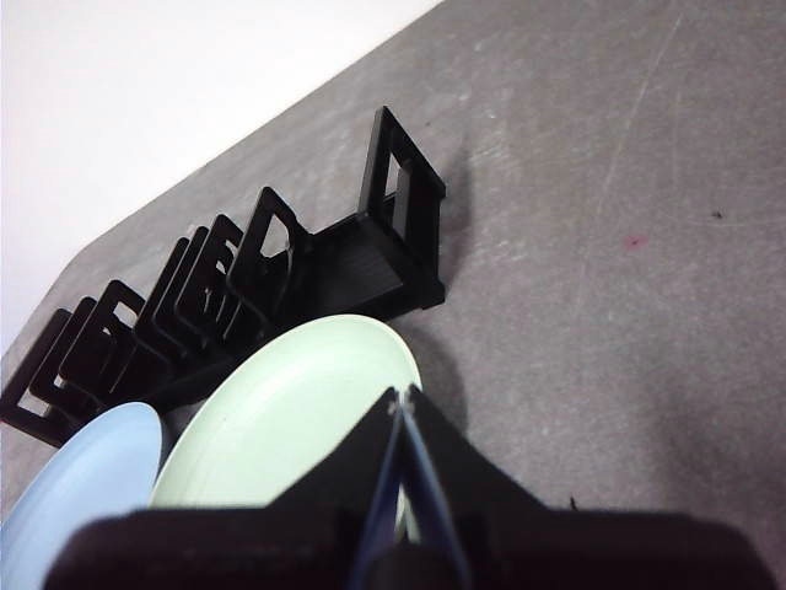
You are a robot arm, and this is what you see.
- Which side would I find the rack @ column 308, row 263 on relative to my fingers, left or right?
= left
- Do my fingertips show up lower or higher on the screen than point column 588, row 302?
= Lower.
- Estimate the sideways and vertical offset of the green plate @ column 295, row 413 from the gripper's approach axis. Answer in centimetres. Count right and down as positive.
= -6.5, 11.8
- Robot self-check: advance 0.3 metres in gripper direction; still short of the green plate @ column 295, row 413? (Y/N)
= N.
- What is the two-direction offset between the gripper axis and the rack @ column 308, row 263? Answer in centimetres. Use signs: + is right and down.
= -7.4, 6.5
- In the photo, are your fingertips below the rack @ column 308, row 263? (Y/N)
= Y.
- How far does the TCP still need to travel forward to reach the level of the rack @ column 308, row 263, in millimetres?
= 306
